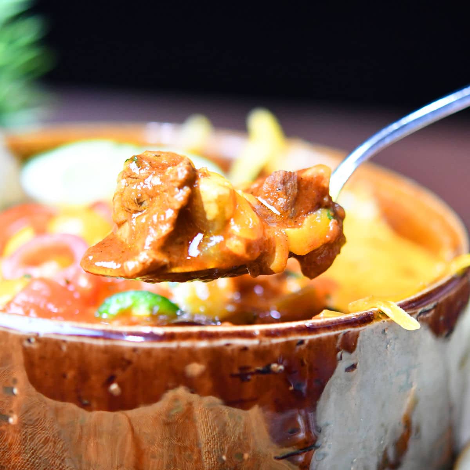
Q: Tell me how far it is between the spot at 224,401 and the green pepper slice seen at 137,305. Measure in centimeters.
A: Approximately 4.1 cm.
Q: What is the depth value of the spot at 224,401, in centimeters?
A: Approximately 18.3 cm.
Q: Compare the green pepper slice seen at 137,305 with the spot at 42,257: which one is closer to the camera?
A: The green pepper slice seen at 137,305.
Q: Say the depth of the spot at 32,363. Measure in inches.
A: Approximately 7.2 in.
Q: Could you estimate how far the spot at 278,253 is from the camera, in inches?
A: Approximately 7.7 in.
